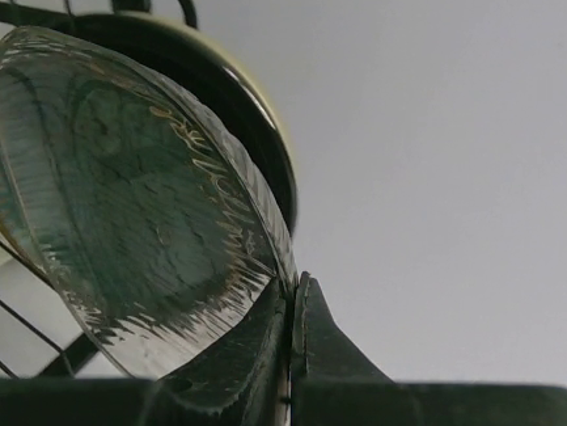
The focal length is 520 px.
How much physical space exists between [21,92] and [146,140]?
4.7 cm

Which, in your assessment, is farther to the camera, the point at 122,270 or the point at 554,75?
the point at 554,75

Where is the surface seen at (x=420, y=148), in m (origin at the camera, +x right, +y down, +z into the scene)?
(0.089, -0.042, 0.332)

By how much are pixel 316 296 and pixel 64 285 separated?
12.9 cm

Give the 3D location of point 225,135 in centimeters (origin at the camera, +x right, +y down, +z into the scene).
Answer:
(-1.6, -2.1, 14.3)

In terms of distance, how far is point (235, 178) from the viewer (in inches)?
5.65

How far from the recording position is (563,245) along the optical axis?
31.9 cm

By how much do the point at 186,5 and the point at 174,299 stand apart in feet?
0.420

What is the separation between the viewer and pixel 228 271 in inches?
6.59

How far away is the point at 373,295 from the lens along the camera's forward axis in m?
0.410

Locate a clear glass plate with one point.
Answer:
(131, 227)

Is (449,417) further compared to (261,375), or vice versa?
(261,375)

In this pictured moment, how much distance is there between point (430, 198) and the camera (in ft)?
1.135

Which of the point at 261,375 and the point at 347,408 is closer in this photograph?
the point at 347,408

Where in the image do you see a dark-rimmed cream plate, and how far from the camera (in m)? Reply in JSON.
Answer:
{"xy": [256, 89], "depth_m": 0.214}

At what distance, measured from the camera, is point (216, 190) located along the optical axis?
15.4 centimetres

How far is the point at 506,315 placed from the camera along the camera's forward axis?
14.30 inches

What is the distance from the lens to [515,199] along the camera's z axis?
1.047 ft

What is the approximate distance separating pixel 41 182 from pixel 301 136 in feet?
0.681
